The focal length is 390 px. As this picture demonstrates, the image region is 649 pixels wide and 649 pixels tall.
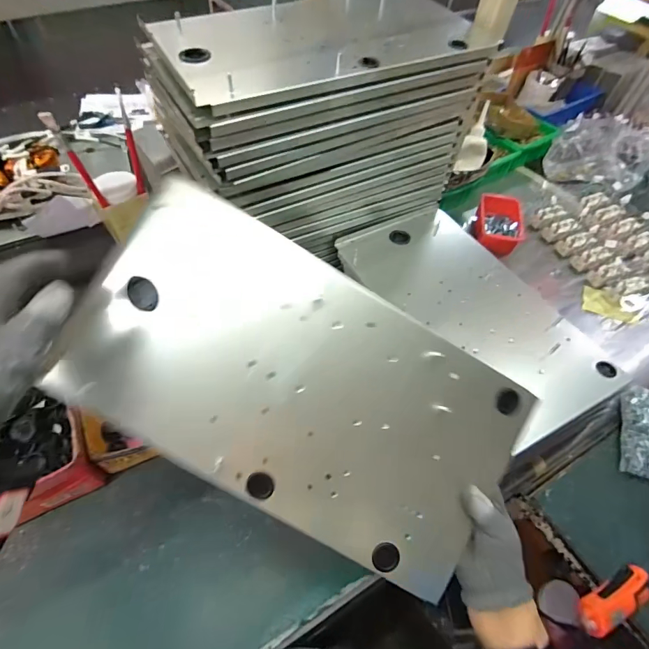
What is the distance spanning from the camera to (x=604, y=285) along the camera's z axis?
91.1cm

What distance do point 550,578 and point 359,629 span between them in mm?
503

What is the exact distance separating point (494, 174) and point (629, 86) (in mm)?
573

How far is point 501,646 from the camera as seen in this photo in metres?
0.38

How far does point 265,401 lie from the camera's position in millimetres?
407

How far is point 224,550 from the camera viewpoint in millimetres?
557

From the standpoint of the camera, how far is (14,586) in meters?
0.49

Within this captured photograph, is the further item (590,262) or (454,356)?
(590,262)

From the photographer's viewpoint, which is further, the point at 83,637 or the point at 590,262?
the point at 590,262

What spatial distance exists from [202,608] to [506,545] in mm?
418

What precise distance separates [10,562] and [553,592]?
1.06 metres

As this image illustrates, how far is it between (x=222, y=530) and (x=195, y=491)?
0.07 metres

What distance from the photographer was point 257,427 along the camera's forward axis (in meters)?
0.40

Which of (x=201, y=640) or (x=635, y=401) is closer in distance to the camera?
(x=201, y=640)

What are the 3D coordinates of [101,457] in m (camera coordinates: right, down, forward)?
(-0.329, 0.197, 0.549)

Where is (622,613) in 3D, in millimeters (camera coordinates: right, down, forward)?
(391, 381, 508)

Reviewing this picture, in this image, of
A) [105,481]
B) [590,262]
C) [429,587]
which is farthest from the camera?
[590,262]

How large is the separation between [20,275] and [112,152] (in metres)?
0.98

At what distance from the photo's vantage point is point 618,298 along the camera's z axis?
0.89m

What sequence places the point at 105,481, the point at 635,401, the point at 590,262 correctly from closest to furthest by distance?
the point at 105,481 → the point at 635,401 → the point at 590,262

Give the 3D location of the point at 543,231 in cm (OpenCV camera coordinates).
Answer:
(54.6, -23.0, 101.3)

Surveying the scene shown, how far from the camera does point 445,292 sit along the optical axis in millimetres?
718

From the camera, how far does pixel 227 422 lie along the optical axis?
0.40 meters
